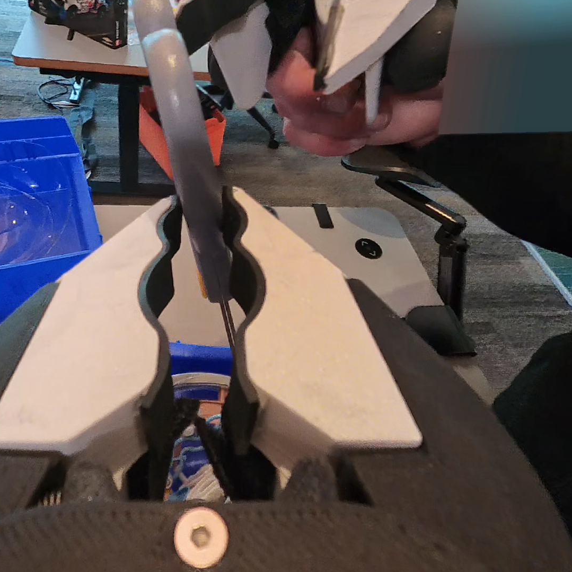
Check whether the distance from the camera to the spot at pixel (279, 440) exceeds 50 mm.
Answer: yes
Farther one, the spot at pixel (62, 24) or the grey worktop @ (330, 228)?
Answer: the spot at pixel (62, 24)
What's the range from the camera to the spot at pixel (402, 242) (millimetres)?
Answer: 606 mm
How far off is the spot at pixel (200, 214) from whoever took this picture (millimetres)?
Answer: 117 mm
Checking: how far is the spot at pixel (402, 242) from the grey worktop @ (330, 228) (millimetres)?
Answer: 98 mm
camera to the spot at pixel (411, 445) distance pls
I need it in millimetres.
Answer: 71 mm
